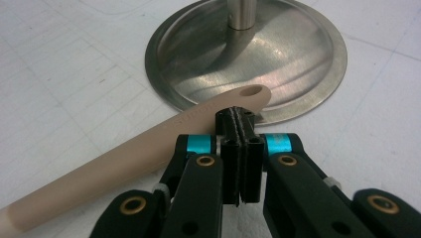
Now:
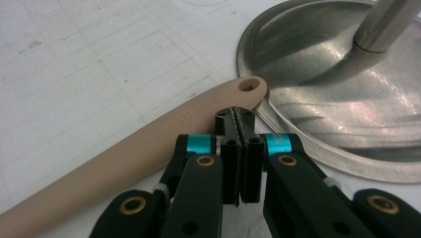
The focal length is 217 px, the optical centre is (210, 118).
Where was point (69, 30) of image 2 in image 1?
[2, 48]
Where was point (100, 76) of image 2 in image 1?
[28, 79]
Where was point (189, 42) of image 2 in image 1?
[104, 43]
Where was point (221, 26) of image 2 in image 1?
[132, 27]
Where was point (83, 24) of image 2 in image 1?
[16, 42]
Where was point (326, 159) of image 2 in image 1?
hidden
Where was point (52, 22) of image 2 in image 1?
out of view
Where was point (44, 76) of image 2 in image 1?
out of view
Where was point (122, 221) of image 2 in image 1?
on the gripper
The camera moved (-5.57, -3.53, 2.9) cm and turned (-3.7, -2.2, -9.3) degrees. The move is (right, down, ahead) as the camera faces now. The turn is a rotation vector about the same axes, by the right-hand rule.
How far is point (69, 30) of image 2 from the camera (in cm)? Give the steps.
In image 1: (2, 48)
Lens distortion: small
With the camera's turn undone = (2, 48) rotated by (3.7, 2.2, 9.3) degrees = (27, 3)
Parallax in x = 27 - 69 = -42 px
Pixels from centre = 27 - 210 = -183 px
Depth = (focal length × move right - pixels from centre × move ahead) / parallax = (217 × (-5.57) - (-183) × 2.9) / (-42) = (-1208.69 - (-530.7)) / (-42) = -677.99 / (-42) = 16.1 cm
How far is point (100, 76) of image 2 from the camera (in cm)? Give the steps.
In image 1: (28, 79)
Lens distortion: small
With the camera's turn undone = (28, 79) rotated by (3.7, 2.2, 9.3) degrees = (48, 38)
Parallax in x = 48 - 100 = -52 px
Pixels from centre = 48 - 210 = -162 px
Depth = (focal length × move right - pixels from centre × move ahead) / parallax = (217 × (-5.57) - (-162) × 2.9) / (-52) = (-1208.69 - (-469.8)) / (-52) = -738.89 / (-52) = 14.2 cm
